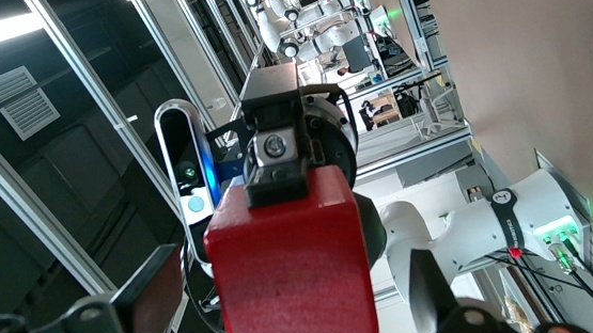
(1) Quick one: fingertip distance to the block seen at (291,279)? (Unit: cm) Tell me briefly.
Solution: About 0.8cm straight-line.
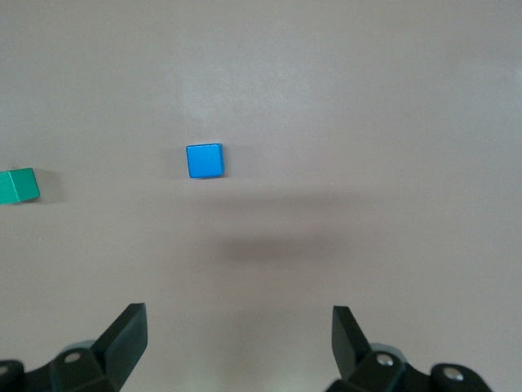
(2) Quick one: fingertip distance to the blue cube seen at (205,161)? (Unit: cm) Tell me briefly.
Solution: About 35.3cm straight-line.
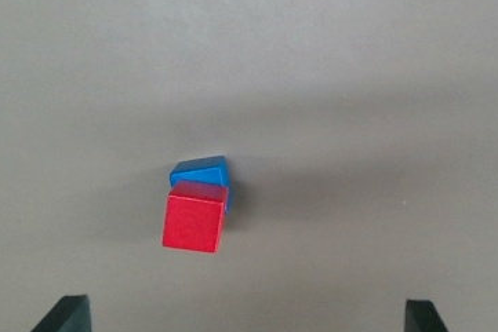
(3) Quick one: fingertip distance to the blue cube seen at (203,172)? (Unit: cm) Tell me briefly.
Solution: About 36.0cm straight-line.
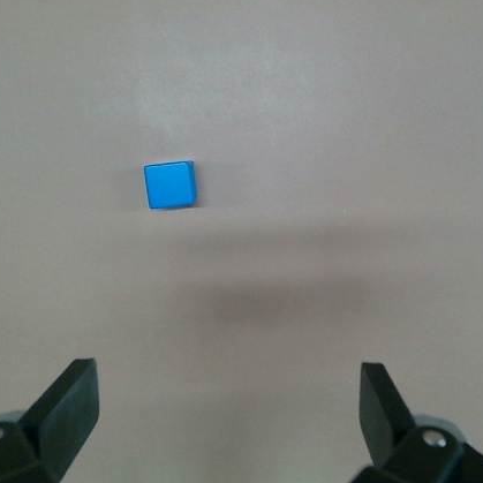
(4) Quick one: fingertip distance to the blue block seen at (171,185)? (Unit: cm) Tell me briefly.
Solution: About 36.8cm straight-line.
